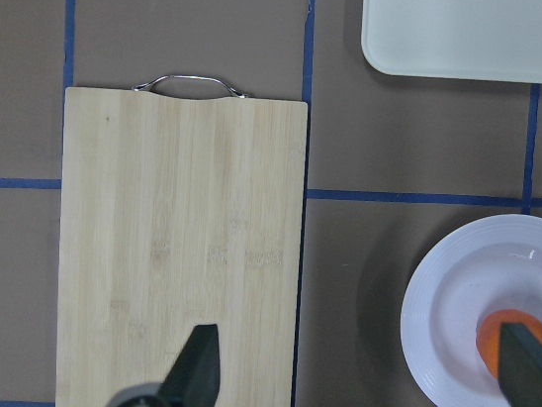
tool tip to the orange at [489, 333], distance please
36.1 cm
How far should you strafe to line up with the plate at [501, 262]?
17.8 cm to the right
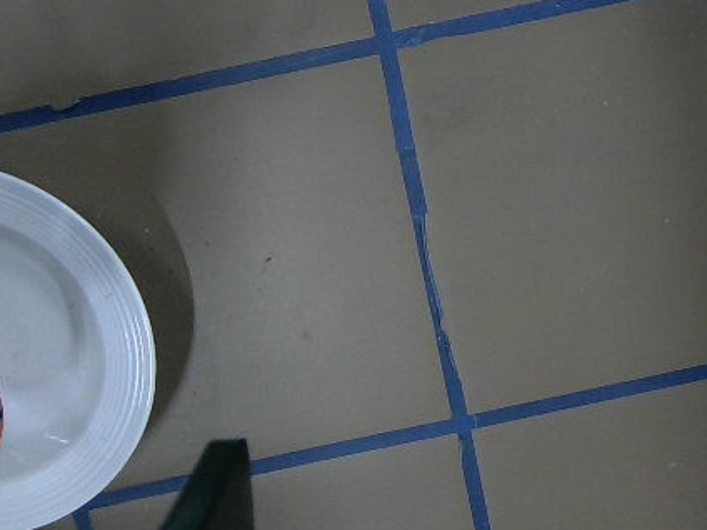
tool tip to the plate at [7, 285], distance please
38.2 cm
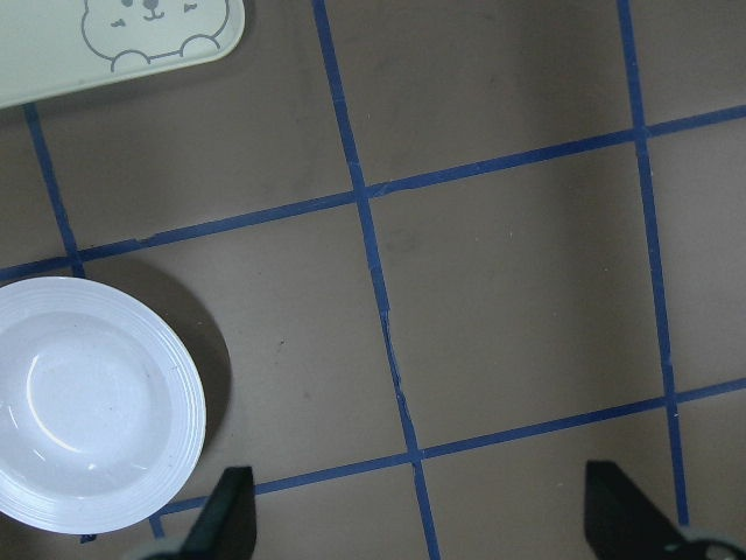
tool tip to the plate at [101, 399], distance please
39.8 cm
